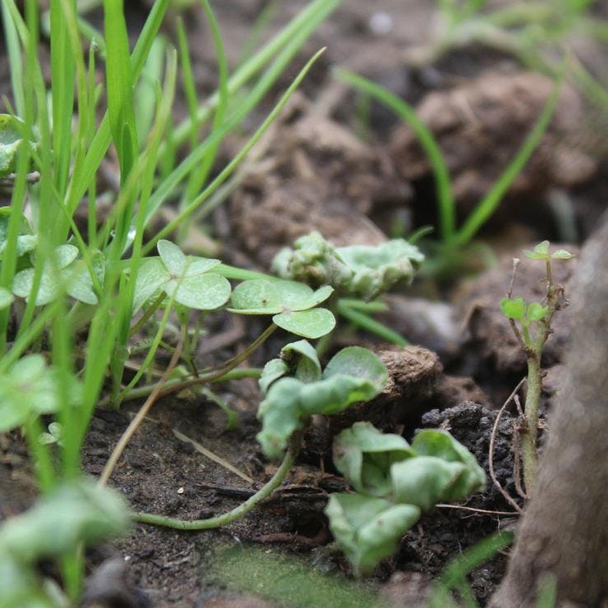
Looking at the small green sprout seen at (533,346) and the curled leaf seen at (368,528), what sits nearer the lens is the curled leaf.
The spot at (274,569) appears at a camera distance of 26.1 cm.
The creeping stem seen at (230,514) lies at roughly 26.2 cm from the camera.
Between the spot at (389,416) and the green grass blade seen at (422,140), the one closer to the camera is the spot at (389,416).
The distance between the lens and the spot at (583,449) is 22.6 cm.
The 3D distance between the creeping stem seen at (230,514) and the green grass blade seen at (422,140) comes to 16.4 cm.
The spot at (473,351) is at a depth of 33.9 cm.
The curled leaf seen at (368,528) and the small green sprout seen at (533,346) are 6.2 cm apart.
